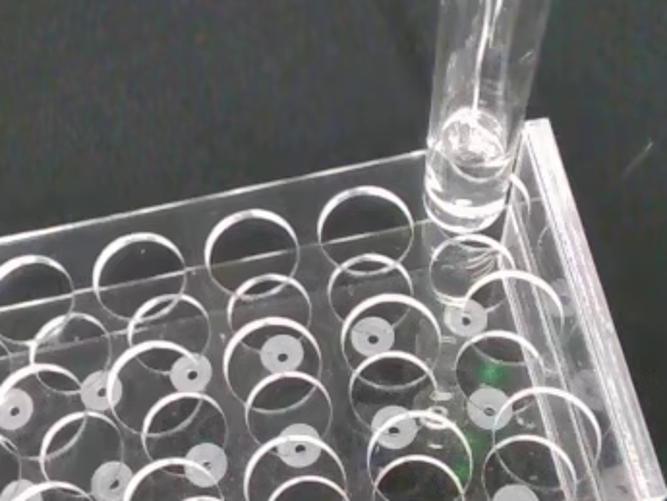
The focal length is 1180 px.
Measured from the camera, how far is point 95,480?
0.290m

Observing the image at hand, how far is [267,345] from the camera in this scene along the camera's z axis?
30.2 cm

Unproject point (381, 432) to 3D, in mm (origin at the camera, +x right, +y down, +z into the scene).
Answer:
(12, 45, 293)

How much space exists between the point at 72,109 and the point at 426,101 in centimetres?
10.2

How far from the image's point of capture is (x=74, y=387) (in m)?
0.299

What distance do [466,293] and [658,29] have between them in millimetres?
98

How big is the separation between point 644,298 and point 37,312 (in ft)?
0.515

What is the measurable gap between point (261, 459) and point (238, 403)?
0.015 meters

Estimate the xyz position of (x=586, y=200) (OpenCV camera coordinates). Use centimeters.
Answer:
(6.6, -1.3, 32.1)

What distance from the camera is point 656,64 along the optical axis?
33.5 cm

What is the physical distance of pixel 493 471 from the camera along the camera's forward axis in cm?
28.8

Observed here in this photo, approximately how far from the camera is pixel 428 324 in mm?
302

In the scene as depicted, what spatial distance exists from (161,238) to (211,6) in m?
0.080

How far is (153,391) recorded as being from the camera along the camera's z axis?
0.298m

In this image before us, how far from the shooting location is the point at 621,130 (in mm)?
327

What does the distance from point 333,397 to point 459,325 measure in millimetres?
37

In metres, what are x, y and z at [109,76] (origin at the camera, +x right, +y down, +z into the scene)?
(-0.066, -0.051, 0.343)

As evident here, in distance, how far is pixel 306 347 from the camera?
0.302m

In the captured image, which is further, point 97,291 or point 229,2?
point 229,2

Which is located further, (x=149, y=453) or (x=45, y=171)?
(x=45, y=171)

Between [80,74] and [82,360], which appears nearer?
[82,360]
